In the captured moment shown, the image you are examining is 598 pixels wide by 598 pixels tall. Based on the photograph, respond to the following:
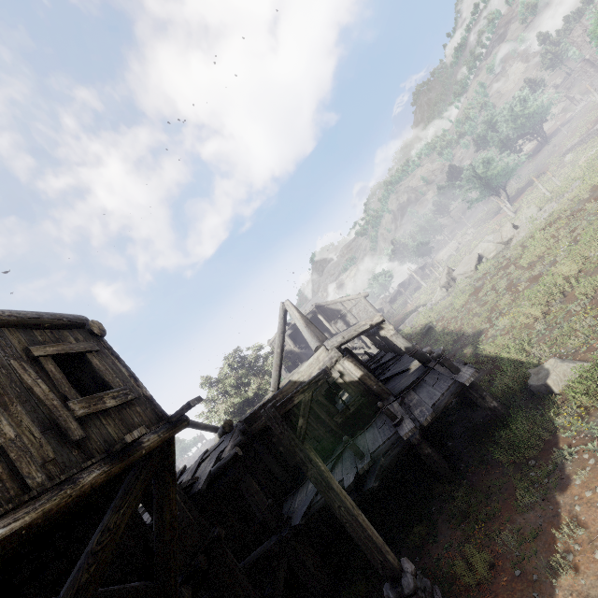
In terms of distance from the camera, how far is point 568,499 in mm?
5293

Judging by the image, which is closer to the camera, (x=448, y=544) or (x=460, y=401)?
(x=448, y=544)

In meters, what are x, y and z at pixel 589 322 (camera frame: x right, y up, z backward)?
(8.66, -0.71, -8.93)

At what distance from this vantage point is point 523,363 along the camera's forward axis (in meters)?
10.2

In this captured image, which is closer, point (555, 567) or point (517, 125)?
point (555, 567)

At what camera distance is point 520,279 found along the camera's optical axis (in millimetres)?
15305

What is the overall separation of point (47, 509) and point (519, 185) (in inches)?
2923

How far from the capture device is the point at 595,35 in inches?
1323

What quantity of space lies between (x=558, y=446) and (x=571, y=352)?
11.6 ft

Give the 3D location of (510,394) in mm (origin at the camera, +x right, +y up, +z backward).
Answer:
(6486, -2935, -9164)

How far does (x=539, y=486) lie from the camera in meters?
5.96

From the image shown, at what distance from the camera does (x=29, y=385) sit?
14.0ft

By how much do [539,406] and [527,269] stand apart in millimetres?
10704

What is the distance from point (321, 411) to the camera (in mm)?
11305

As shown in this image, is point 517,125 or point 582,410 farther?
point 517,125

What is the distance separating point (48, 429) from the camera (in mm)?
4066

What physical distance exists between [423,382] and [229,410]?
67.2ft

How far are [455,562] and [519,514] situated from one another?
155 cm

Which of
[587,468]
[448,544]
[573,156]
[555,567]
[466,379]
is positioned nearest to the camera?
[555,567]

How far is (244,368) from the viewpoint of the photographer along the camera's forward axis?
28.9 metres

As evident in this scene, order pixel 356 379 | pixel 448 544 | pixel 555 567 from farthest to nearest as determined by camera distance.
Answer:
pixel 356 379 > pixel 448 544 > pixel 555 567

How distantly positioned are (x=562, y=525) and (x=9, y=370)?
8.92 meters

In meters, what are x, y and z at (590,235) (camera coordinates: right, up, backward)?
(12.44, 2.70, -12.78)
